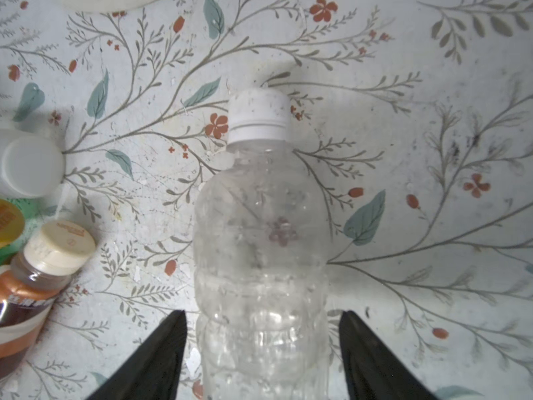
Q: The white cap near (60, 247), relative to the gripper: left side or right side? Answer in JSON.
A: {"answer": "left"}
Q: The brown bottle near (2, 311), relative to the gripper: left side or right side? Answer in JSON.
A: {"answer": "left"}
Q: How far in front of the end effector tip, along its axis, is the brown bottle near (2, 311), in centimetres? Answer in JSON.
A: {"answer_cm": 2.7}
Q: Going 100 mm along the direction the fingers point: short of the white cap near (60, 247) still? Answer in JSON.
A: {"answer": false}
